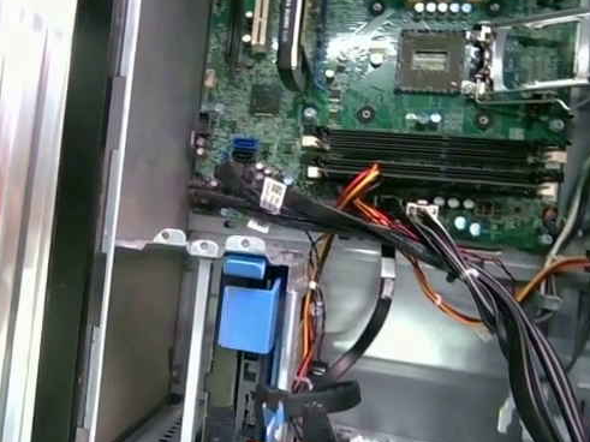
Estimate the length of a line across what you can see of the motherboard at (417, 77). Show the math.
True size ≈ 24.1 cm
Endpoints: (207, 51), (570, 96)
Size in pixels = sqrt((570 - 207)^2 + (96 - 51)^2) = 366 px
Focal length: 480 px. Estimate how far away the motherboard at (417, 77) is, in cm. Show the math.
Depth = focal length * true size / size in pixels = 480 * 24.1 / 366 = 31.6 cm
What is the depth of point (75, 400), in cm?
20.1
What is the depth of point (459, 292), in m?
0.323
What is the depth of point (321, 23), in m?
0.319
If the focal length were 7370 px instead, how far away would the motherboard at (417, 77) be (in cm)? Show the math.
Depth = focal length * true size / size in pixels = 7370 * 24.1 / 366 = 485.3 cm
